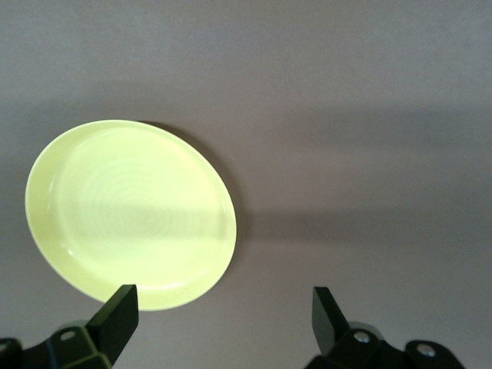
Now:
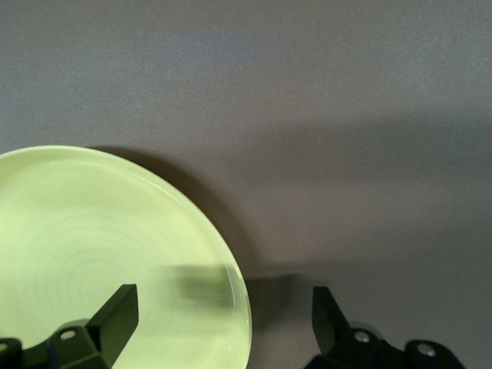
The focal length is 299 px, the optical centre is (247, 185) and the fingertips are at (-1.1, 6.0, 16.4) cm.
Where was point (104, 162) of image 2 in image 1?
[150, 131]
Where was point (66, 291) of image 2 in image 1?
[114, 212]
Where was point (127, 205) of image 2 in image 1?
[162, 160]
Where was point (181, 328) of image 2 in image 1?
[189, 240]
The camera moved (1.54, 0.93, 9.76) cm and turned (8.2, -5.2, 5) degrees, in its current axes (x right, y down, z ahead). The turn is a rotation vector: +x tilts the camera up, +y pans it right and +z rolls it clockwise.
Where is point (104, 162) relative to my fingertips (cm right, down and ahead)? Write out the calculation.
Match in image 1: (150, 131)
Lens distortion: small
With the camera's turn undone = (150, 131) rotated by (-8.2, 5.2, -5) degrees = (178, 182)
Parallax in x = 178 - 104 = 74 px
Pixels from centre = 178 - 247 = -69 px
Depth = (focal length * move right - pixels from centre * move ahead) / parallax = (299 * 1.54 - (-69) * 9.76) / 74 = (460.46 - (-673.44)) / 74 = 1133.9 / 74 = 15.3 cm
Right of the camera = (x - centre x) * depth / focal length = (104 - 247) * 15.3 / 299 = -7.3 cm
Down from the camera = (y - centre y) * depth / focal length = (162 - 185) * 15.3 / 299 = -1.2 cm
From the fingertips = (right, down, depth) - fingertips = (-7.3, -1.2, 15.3) - (-1.1, 6.0, 16.4) = (-6.2, -7.2, -1.1) cm
Between the fingers? no
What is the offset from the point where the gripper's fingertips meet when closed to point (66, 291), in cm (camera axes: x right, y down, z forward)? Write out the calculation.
Match in image 1: (114, 212)
Lens distortion: small
With the camera's turn undone = (114, 212) rotated by (-8.2, 5.2, -5) degrees = (147, 265)
Parallax in x = 147 - 66 = 81 px
Pixels from centre = 147 - 247 = -100 px
Depth = (focal length * move right - pixels from centre * move ahead) / parallax = (299 * 1.54 - (-100) * 9.76) / 81 = (460.46 - (-976)) / 81 = 1436.46 / 81 = 17.7 cm
Right of the camera: about -10.9 cm
Down from the camera: about 6.4 cm
From the fingertips = (right, down, depth) - fingertips = (-10.9, 6.4, 17.7) - (-1.1, 6.0, 16.4) = (-9.8, 0.4, 1.3) cm
Between the fingers? no
